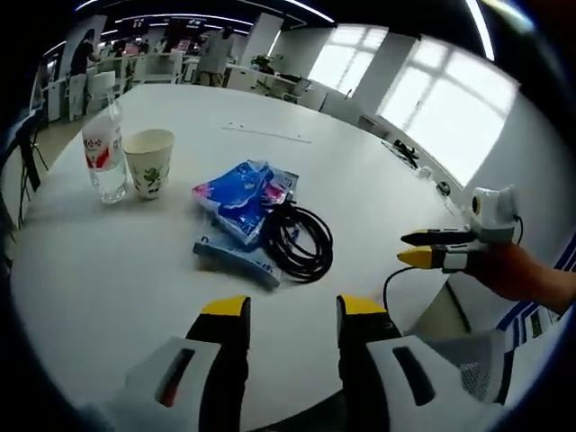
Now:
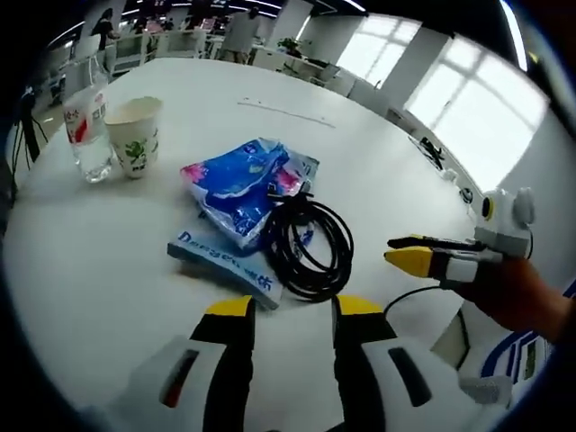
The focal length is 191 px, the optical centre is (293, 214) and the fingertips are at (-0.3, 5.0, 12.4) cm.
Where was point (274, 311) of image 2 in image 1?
[276, 289]
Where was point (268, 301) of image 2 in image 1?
[273, 279]
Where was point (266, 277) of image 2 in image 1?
[268, 265]
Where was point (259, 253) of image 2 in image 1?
[260, 248]
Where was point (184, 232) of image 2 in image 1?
[203, 237]
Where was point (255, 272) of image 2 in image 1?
[259, 261]
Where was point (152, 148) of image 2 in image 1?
[165, 172]
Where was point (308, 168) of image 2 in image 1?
[289, 182]
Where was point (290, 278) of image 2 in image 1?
[286, 265]
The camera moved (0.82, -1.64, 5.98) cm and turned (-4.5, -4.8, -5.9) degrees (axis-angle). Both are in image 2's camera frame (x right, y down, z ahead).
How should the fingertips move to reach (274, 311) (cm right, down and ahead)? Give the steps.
Same point in image 1: (276, 289)
Lens distortion: too large to triangulate
Estimated depth ≈ 15.7 cm
Right of the camera ≈ -1.8 cm
Down from the camera ≈ 8.9 cm
From the fingertips = (right, down, depth) - fingertips = (-1.8, 8.9, 15.7) - (-0.3, 5.0, 12.4) = (-1.5, 3.9, 3.3) cm
Is that point where the fingertips would close? no
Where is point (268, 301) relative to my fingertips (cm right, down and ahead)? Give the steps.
Same point in image 1: (273, 279)
Lens distortion: small
Corrected for the turn = (273, 279) rotated by (4.5, 4.8, 5.9) degrees = (284, 261)
Shift in y = 261 - 301 = -40 px
Pixels from centre = 261 - 214 = 47 px
Depth = (focal length * move down - pixels from centre * move ahead) / shift = (191 * (-1.64) - 47 * 5.98) / (-40) = (-313.24 - 281.06) / (-40) = -594.3 / (-40) = 14.9 cm
Right of the camera ≈ -2.1 cm
Down from the camera ≈ 7.3 cm
From the fingertips = (right, down, depth) - fingertips = (-2.1, 7.3, 14.9) - (-0.3, 5.0, 12.4) = (-1.8, 2.3, 2.5) cm
Is that point where the fingertips would close? no
